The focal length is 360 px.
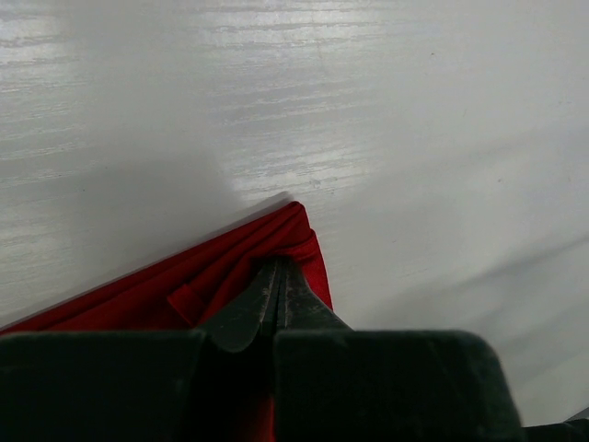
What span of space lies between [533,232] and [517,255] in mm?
17

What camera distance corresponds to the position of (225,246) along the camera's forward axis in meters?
0.138

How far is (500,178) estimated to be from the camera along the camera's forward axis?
19.1cm

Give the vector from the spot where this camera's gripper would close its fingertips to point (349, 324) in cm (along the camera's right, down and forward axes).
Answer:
(3.4, 3.7, 4.5)

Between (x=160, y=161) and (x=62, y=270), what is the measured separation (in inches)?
1.97

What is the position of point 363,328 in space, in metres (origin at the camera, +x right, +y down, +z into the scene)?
(0.037, 0.057, 0.202)

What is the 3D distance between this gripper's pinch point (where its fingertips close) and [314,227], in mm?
21

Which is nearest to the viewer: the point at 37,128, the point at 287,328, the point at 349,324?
the point at 287,328

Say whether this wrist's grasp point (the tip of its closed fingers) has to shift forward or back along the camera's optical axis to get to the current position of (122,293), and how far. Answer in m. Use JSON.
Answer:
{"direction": "back", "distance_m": 0.020}

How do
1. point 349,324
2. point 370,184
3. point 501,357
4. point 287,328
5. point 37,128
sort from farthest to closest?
point 501,357, point 349,324, point 370,184, point 37,128, point 287,328

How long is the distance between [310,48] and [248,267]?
84mm

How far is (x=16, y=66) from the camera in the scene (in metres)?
0.093

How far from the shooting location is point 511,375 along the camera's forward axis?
1.052ft

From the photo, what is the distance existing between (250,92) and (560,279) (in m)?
0.281

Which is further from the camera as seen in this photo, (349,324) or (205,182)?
(349,324)

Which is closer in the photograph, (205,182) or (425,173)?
(205,182)

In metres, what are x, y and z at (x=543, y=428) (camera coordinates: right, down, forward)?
(0.128, 0.105, 0.185)

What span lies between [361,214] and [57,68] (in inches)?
4.75

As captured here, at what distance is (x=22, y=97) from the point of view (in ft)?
0.315

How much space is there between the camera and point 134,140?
0.112 metres

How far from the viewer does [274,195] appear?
141 millimetres

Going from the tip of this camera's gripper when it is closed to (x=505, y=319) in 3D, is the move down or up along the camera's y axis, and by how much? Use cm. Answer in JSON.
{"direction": "down", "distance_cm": 5.4}

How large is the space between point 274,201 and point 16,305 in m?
0.095

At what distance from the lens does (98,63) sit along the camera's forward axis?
9.9cm

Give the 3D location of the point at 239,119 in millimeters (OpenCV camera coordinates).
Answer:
(-19, -36, 122)

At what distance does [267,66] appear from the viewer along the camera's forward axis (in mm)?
118

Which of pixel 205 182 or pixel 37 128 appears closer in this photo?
pixel 37 128
